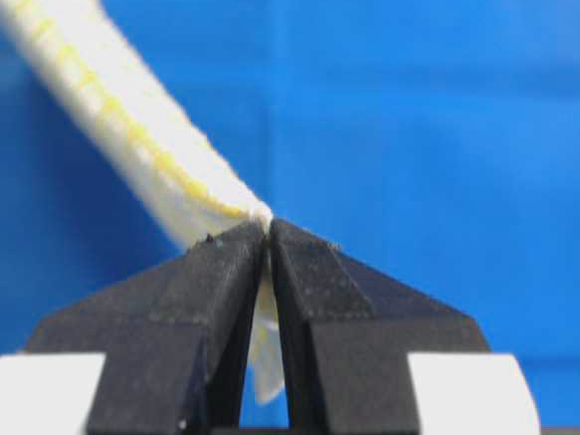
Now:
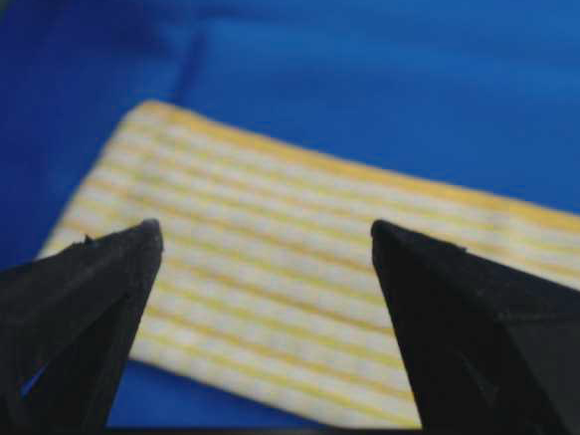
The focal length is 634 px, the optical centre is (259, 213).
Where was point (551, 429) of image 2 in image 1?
on the gripper
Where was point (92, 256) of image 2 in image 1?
on the gripper
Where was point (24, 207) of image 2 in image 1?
out of view
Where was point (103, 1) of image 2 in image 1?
out of view
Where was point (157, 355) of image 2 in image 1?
out of view
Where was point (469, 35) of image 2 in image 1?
out of view
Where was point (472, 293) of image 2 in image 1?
on the gripper
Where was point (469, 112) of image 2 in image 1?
out of view
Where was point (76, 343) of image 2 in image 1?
on the gripper
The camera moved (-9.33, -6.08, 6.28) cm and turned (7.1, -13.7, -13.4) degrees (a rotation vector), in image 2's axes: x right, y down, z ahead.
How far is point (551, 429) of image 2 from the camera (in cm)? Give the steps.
Match in image 1: it moves with the camera, so can't triangulate
Depth by eye ~ 8.4 cm
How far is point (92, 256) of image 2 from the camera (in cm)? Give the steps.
Match in image 1: it moves with the camera, so can't triangulate
Depth by eye ~ 12.9 cm
